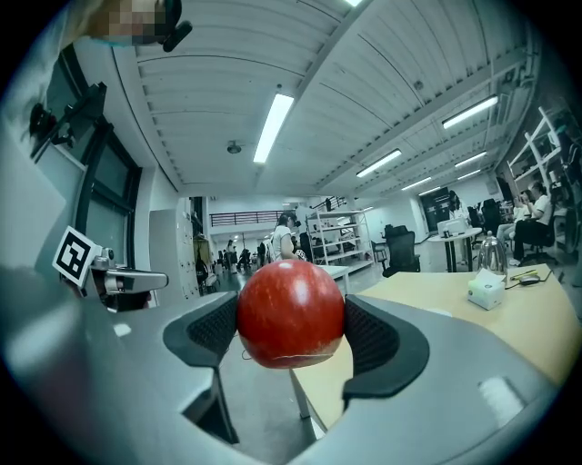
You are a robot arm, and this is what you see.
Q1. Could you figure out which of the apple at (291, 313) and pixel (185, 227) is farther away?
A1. The farther one is pixel (185, 227).

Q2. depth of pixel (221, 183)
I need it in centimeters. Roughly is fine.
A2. Pixel (221, 183) sits about 314 cm away.

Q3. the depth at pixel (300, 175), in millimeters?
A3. Maybe 3495 mm.

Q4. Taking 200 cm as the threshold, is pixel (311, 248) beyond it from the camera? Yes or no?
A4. Yes

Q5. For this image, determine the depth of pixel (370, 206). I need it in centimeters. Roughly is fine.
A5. It's 512 cm away.

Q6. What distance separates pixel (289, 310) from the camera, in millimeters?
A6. It's about 65 mm away.

